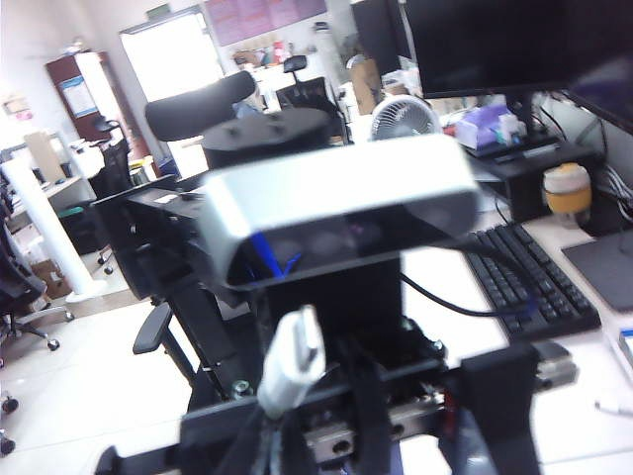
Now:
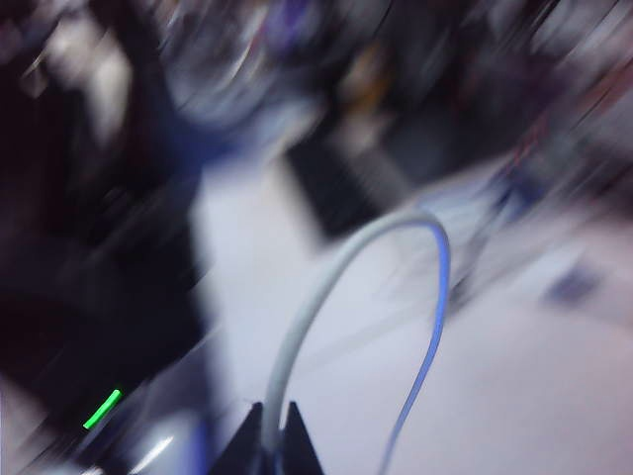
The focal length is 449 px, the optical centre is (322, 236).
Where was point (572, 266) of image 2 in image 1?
out of view
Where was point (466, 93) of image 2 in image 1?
out of view
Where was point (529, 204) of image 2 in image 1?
out of view
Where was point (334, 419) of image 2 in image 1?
out of view
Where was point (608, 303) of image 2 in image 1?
out of view
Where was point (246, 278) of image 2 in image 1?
hidden
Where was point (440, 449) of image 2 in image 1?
out of view
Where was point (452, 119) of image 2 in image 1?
out of view
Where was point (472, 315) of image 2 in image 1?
out of view
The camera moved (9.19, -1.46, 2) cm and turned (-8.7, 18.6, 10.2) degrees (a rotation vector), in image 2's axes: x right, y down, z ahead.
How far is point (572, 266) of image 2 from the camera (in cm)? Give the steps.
In image 1: out of view, so can't triangulate
Depth by eye ≈ 61.3 cm
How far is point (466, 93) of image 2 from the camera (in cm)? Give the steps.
In image 1: out of view, so can't triangulate
Depth by eye ≈ 87.6 cm
